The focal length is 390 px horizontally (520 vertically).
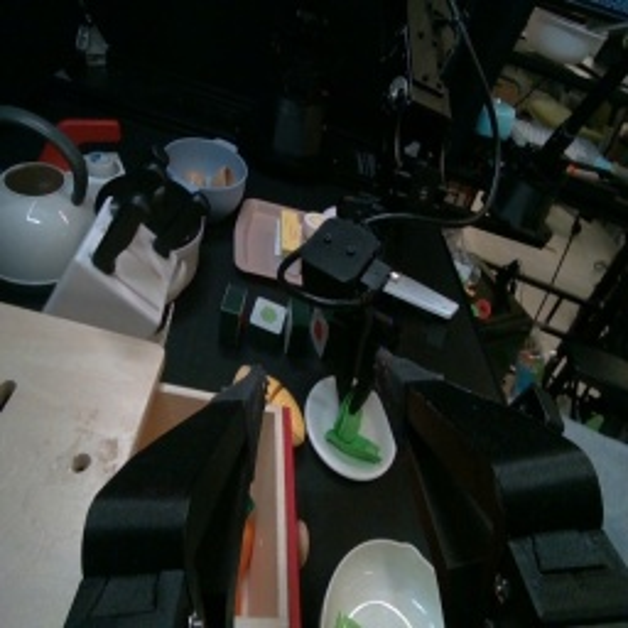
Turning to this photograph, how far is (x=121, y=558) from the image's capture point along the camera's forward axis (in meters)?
0.068

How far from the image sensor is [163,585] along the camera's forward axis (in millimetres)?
68

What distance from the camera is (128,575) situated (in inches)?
2.70

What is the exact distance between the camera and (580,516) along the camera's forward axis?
0.235ft

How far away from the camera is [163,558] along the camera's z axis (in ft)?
0.225

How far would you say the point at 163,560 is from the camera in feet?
0.225

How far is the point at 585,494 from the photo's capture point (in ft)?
0.235

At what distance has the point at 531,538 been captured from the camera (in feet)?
0.234

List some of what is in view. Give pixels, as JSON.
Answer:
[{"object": "white kettle", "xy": [38, 209]}, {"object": "white bowl", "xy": [388, 589]}, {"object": "pale wooden block", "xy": [74, 420]}, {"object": "husk", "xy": [359, 442]}]
